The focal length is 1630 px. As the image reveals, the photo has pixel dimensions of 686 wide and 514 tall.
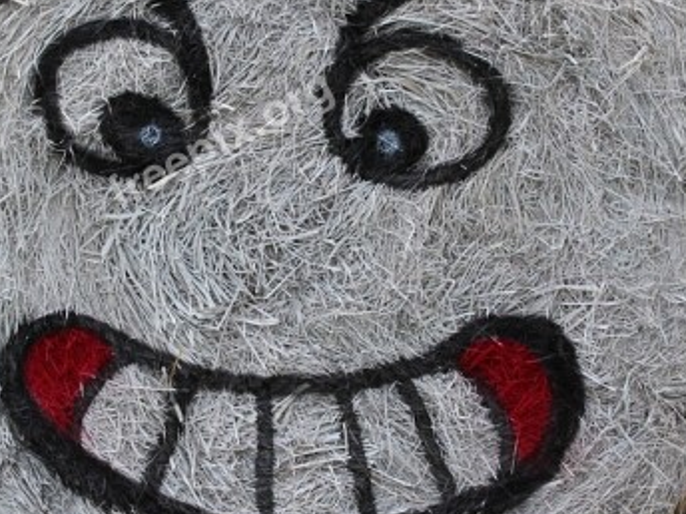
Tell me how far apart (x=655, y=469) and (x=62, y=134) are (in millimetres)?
1509

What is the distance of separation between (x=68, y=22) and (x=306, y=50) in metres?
0.52

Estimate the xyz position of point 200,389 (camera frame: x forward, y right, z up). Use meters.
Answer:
(3.57, -0.31, -0.29)

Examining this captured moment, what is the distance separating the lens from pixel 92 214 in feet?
11.6

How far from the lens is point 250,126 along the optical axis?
3.49 m

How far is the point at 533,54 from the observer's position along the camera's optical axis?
3.50 metres

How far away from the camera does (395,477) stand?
3.61 m

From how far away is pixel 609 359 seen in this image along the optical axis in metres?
3.62

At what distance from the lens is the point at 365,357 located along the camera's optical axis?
141 inches

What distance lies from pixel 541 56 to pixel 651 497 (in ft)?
3.36

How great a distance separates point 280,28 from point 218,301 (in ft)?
1.98

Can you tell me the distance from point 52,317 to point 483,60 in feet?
3.58

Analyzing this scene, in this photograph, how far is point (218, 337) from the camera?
3553 millimetres

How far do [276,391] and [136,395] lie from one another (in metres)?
0.31

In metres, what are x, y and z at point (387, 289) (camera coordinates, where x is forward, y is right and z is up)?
(3.55, 0.10, -0.07)

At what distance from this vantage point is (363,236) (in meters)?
3.53

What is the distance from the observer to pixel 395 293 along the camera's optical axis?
11.7 feet

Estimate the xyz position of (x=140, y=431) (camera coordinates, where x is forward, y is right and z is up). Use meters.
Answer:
(3.59, -0.45, -0.38)
